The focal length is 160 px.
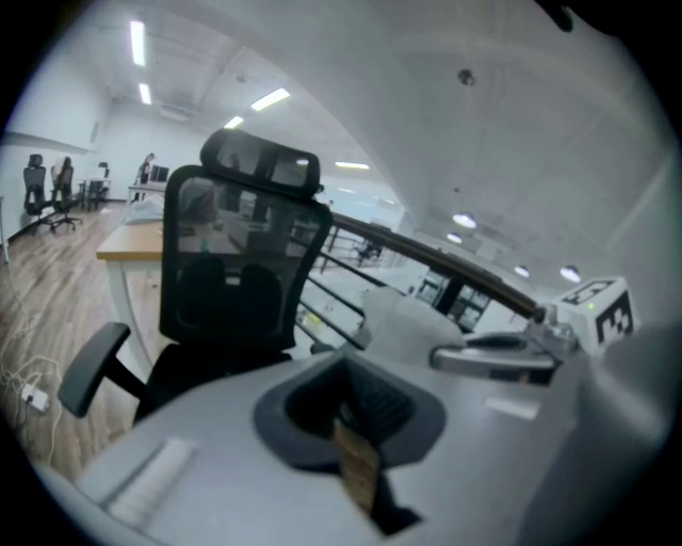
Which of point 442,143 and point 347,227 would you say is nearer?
point 347,227

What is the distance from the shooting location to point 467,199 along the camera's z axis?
348.1 centimetres

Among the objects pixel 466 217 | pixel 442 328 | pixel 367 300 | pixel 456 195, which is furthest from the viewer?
pixel 456 195

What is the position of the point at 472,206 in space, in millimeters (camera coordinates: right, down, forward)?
(3683, -1880, 3573)

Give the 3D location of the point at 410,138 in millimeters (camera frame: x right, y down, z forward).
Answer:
(1176, -2303, 2122)

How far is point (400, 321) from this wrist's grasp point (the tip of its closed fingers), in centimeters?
6.1

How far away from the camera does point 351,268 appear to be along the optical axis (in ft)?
2.587

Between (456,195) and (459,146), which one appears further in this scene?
(456,195)

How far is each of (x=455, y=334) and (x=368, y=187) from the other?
5.621 meters

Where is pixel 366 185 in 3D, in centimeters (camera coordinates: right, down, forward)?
(80.6, -292.7, 489.2)

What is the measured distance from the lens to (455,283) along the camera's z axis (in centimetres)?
54.2

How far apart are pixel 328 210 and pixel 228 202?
1.010 ft

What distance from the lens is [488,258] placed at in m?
4.534

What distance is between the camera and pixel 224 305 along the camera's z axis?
16.17 inches

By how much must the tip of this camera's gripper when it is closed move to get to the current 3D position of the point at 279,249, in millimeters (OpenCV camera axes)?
(-198, -127, 358)

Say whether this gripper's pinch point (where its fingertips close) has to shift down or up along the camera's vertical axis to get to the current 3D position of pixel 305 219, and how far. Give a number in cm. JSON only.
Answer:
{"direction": "up", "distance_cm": 22.4}

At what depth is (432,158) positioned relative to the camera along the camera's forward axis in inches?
110.55

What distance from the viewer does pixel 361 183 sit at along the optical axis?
493.4 cm

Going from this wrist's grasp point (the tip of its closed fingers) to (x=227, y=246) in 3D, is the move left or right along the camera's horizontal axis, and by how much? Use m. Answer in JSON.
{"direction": "left", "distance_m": 0.332}

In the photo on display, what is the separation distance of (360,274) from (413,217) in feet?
17.769

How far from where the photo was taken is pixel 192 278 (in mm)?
353

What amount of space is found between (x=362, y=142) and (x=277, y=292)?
8.067ft

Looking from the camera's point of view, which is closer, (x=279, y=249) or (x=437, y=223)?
(x=279, y=249)

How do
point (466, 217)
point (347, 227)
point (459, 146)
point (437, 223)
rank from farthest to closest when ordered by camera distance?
point (437, 223) > point (466, 217) > point (459, 146) > point (347, 227)

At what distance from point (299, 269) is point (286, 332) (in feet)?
0.746

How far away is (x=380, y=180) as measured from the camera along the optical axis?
14.823ft

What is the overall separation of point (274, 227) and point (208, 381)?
50.8 cm
